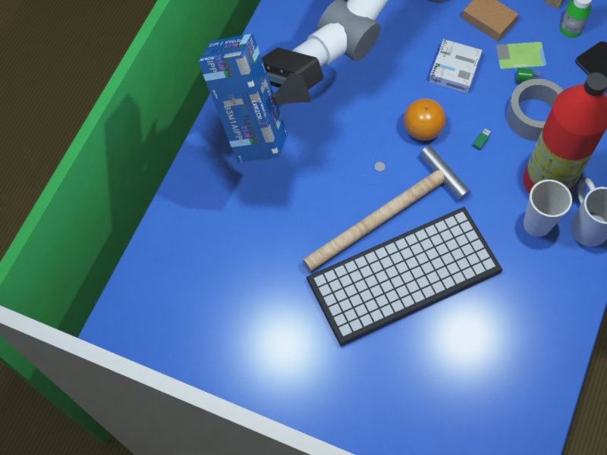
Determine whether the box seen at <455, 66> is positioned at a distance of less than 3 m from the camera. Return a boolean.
True
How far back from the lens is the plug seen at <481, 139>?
1.58 m
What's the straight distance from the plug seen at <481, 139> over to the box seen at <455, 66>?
0.15 m
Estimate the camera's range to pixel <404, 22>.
1.71 m
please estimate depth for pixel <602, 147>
1.58 m
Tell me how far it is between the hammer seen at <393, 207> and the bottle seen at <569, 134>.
0.32 m
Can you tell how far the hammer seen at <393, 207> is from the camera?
1.52 m
